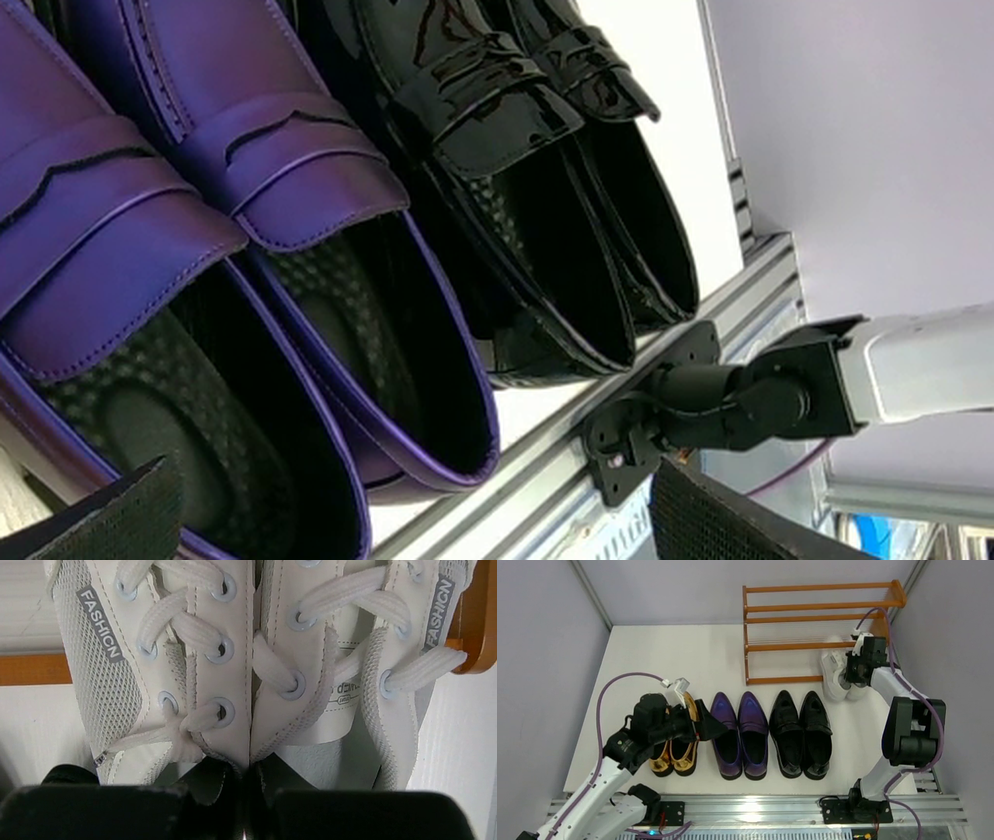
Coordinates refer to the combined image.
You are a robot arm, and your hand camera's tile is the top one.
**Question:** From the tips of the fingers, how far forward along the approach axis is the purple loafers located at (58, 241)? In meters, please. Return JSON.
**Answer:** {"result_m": 0.085}

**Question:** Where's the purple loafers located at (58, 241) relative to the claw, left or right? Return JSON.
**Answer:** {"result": "left"}

